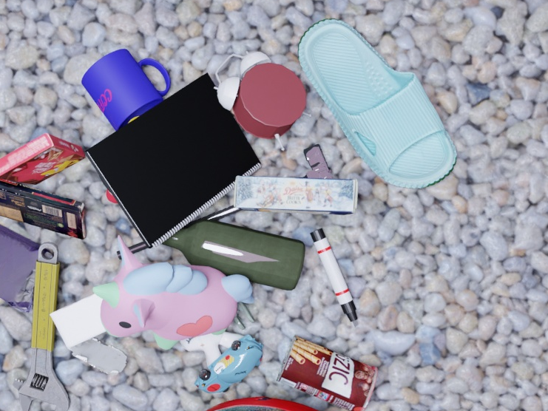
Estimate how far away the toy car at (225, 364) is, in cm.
94.5
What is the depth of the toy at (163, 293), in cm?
85.2
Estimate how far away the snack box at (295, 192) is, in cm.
86.9
